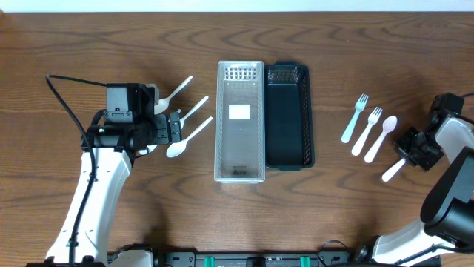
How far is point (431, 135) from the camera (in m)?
0.673
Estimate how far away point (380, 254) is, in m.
0.652
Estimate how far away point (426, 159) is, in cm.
81.4
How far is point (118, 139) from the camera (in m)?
0.532
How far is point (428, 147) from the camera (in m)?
0.739
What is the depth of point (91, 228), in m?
0.435
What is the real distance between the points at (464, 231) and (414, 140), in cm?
35.3
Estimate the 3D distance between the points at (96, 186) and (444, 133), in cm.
60.9
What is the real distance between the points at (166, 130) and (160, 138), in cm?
2.1
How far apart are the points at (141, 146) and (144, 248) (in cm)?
24.2
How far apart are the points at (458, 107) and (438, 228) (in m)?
0.357
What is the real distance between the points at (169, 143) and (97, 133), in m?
0.196
